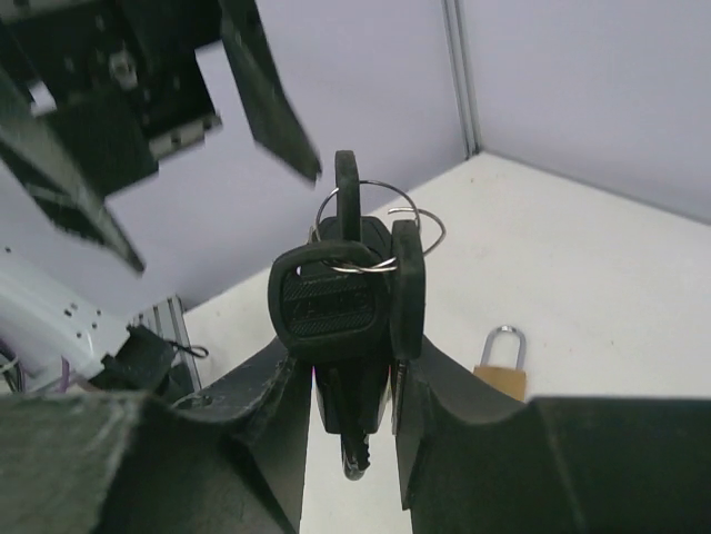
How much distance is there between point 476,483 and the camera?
5.1 cm

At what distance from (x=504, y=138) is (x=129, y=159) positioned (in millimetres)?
829

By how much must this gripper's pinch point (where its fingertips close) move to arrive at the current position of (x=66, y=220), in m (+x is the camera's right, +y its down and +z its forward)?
(-0.138, -0.041, 0.055)

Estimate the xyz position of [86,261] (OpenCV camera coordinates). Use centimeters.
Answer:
(-47.4, -1.4, 74.9)

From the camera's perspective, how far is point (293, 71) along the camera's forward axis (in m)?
0.766

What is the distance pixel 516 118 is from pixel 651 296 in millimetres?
463

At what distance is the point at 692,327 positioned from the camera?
475 mm

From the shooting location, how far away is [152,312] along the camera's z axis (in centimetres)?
82.7

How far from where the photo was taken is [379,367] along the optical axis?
111 millimetres

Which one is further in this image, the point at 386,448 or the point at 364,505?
the point at 386,448

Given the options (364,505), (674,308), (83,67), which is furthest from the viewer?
(674,308)

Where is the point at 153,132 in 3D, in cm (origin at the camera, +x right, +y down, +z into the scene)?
(-11.2, -7.5, 23.6)

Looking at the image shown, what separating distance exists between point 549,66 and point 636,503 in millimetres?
835

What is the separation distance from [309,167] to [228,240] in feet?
2.219

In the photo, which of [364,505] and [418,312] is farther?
[364,505]

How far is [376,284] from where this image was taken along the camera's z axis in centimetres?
9.6

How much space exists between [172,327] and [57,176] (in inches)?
25.09

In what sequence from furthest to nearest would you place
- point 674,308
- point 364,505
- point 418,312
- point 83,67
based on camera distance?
point 674,308
point 364,505
point 83,67
point 418,312

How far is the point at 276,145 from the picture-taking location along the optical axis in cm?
23.1

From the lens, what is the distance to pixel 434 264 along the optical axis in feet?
2.270

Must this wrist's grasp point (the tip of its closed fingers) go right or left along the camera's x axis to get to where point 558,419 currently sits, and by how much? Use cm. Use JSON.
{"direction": "right", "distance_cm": 1.7}

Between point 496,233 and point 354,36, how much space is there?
440 mm

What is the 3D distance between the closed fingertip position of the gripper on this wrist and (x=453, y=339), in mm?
435

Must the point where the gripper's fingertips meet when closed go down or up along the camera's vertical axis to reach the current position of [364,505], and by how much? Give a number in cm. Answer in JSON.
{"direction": "down", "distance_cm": 21.7}

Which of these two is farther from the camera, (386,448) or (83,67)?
(386,448)

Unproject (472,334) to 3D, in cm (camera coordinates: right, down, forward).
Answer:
(14.9, 8.3, 55.9)

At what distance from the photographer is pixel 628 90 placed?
62.1 centimetres
